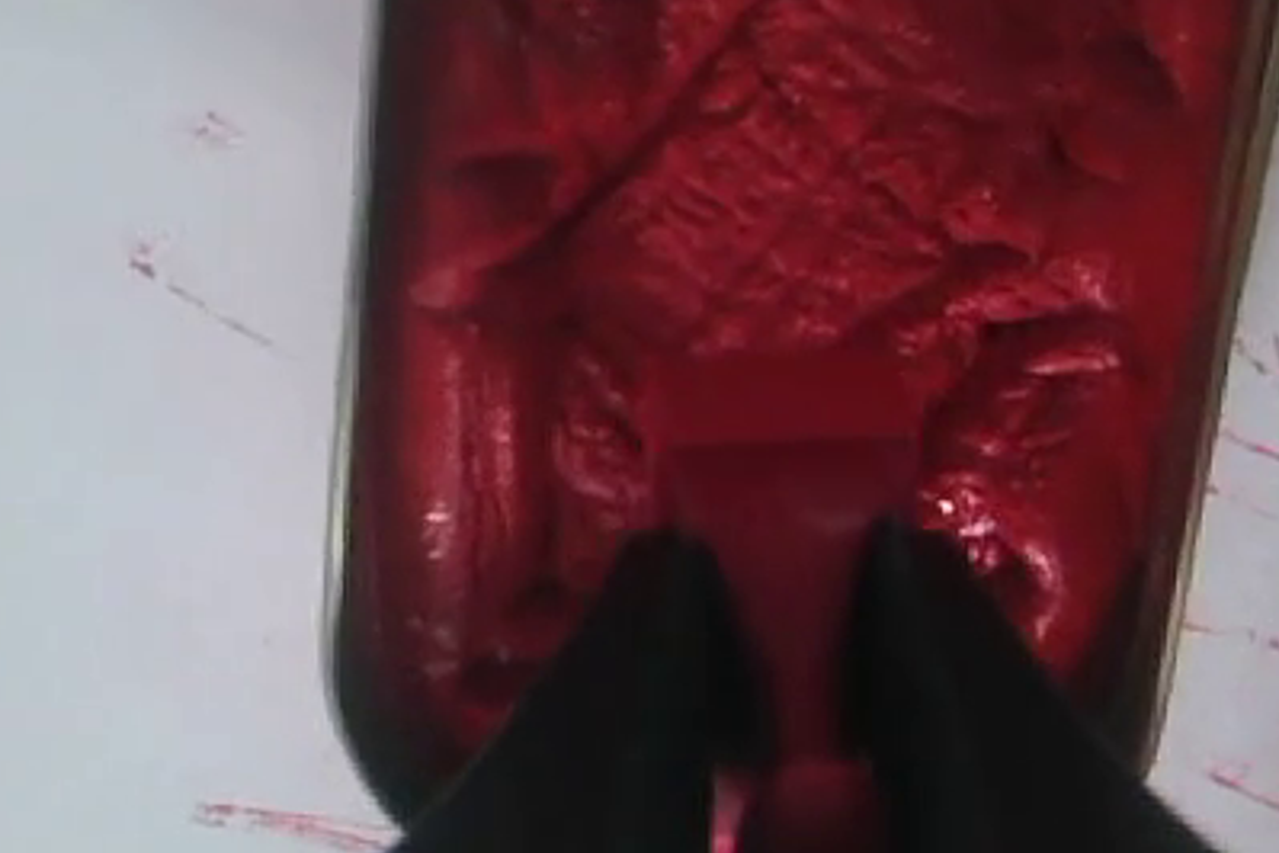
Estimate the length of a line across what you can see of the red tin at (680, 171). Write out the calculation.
Physical size ≈ 9.1 cm
Endpoints: (366, 147), (1254, 216)
Size in the image = √((1254 − 366)² + (216 − 147)²) = 891 px
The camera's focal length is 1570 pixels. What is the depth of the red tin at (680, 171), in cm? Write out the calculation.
Distance = focal length × physical size ÷ size in the image = 1570 × 9.1 ÷ 891 = 16.0 cm
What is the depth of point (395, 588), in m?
0.162
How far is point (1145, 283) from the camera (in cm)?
16.1
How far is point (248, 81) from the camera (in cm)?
16.4
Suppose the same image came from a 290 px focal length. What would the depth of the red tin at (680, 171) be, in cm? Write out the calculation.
Distance = focal length × physical size ÷ size in the image = 290 × 9.1 ÷ 891 = 3.0 cm
